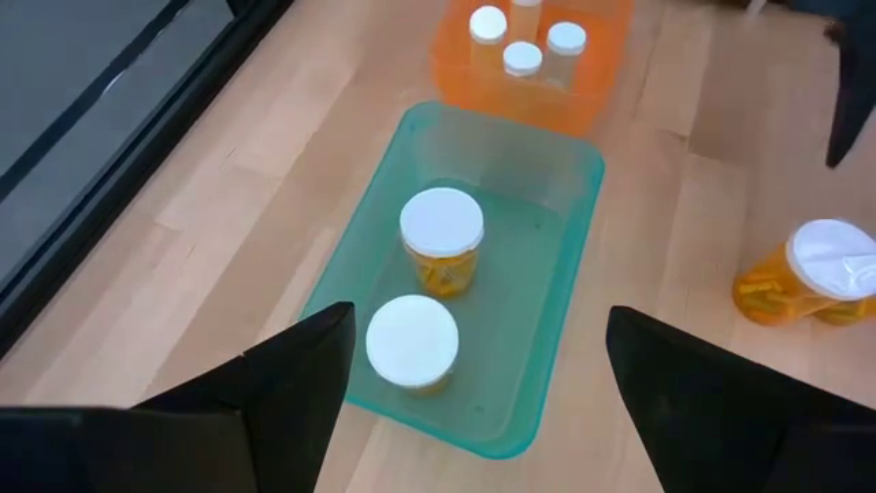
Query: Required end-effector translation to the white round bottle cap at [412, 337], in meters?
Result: 0.025 to the left, 0.058 down, 0.093 forward
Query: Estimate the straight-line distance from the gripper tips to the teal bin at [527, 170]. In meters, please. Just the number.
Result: 0.213
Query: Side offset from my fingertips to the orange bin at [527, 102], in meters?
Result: 0.048 to the right
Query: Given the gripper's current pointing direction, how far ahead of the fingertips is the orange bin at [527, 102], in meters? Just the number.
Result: 0.224
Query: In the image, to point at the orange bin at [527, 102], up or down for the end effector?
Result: up
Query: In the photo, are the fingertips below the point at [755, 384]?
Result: no
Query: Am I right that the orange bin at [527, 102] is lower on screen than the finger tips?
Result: no
